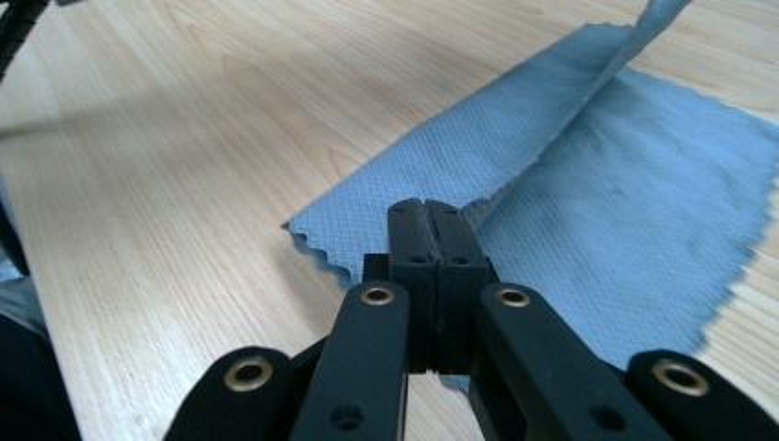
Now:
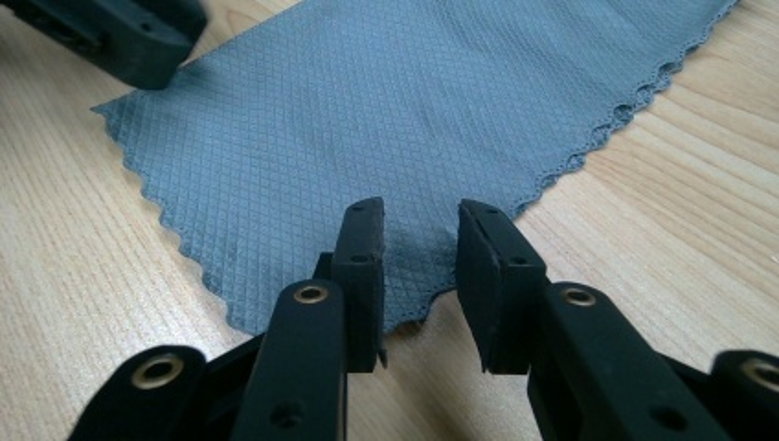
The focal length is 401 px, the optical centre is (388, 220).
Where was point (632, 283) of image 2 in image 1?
hidden
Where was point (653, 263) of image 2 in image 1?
hidden
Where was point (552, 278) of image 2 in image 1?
hidden
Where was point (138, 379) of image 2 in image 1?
on the gripper
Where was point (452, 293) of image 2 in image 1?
hidden
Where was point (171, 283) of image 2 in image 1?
hidden
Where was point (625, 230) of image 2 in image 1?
hidden
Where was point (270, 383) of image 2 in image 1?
on the gripper
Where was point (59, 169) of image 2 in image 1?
[209, 291]
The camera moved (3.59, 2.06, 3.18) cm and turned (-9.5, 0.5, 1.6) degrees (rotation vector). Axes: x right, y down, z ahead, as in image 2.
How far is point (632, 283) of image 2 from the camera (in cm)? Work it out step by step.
In image 1: hidden, so can't triangulate
Depth by eye ≈ 11.0 cm
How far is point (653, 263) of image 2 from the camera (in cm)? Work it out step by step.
In image 1: hidden, so can't triangulate
Depth by eye ≈ 11.2 cm
